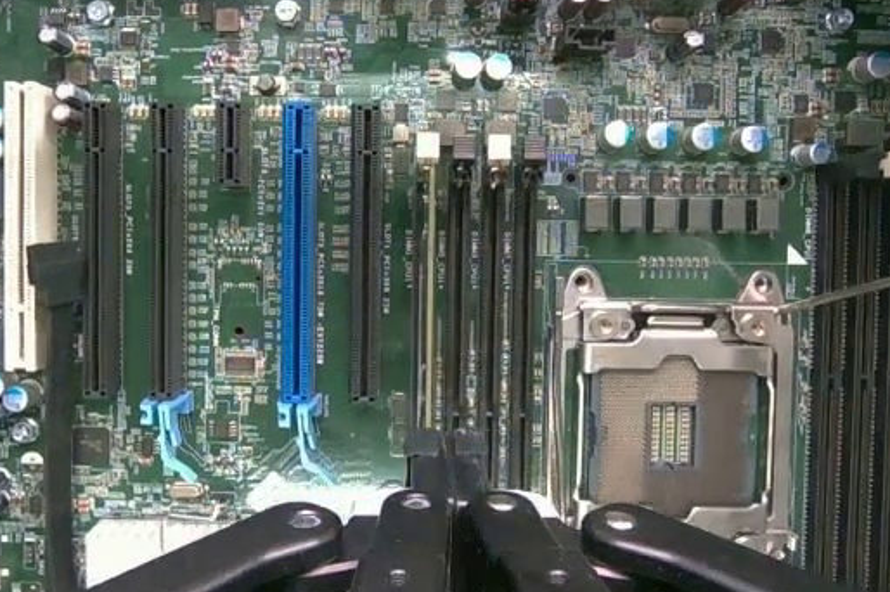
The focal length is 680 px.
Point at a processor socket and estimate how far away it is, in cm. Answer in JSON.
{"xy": [677, 428], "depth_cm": 21.1}
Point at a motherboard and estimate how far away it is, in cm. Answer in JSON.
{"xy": [371, 210], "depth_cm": 20.7}
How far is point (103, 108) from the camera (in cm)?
20.3
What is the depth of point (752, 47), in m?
0.210
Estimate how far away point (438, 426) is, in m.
0.211
